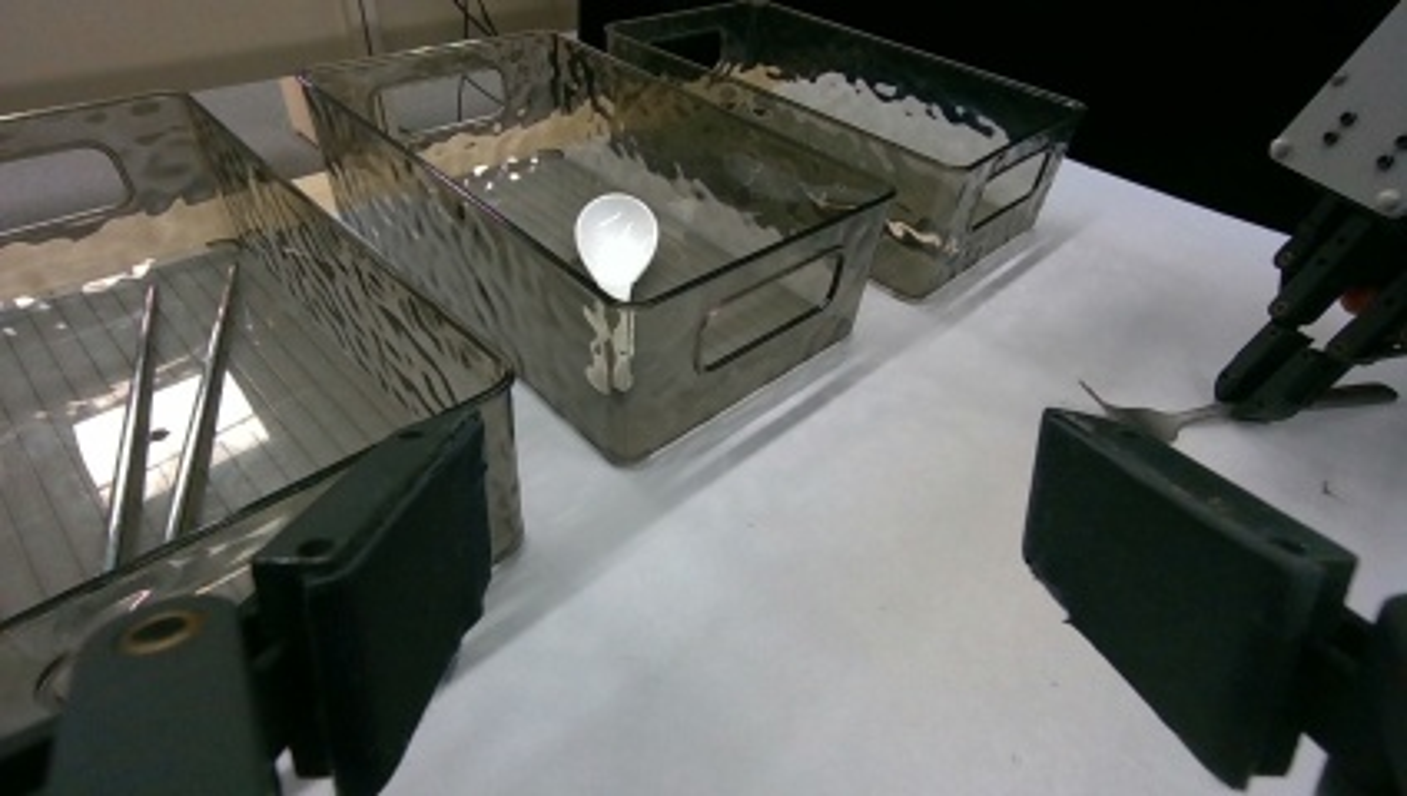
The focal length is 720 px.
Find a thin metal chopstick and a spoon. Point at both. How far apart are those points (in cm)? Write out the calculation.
Thin metal chopstick: pixel (197, 446), depth ≈ 26.4 cm
Spoon: pixel (618, 227), depth ≈ 37.4 cm
Gap across the image ≈ 17.9 cm
Depth gap = 37.4 - 26.4 = 11.0 cm
Total distance = √(gap across the image² + depth gap²) = √(17.9² + 11.0²) = 21.0 cm
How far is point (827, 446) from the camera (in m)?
0.296
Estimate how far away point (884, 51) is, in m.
0.488
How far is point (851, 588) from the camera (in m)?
0.245
